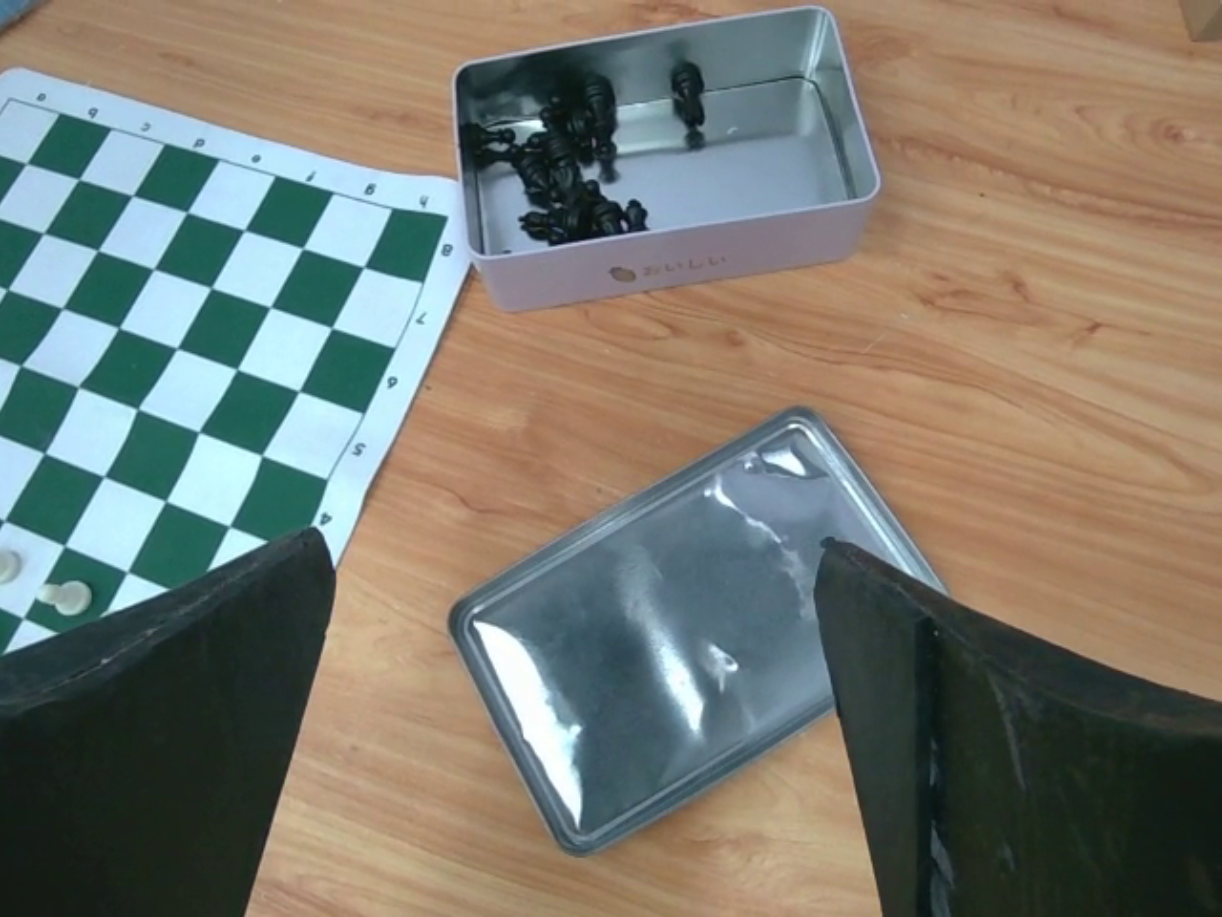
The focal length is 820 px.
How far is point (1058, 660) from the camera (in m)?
0.086
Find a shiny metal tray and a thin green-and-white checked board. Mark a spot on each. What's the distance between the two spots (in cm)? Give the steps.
Shiny metal tray: at (636, 640), depth ~ 35.5 cm
Thin green-and-white checked board: at (119, 348), depth ~ 42.5 cm
Difference across the image ~ 29.9 cm
Depth difference = 42.5 - 35.5 = 7.0 cm
Total distance = sqrt(difference across the image**2 + depth difference**2) = sqrt(29.9**2 + 7.0**2) = 30.7 cm
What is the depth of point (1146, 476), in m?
0.365
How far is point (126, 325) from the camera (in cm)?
42.9
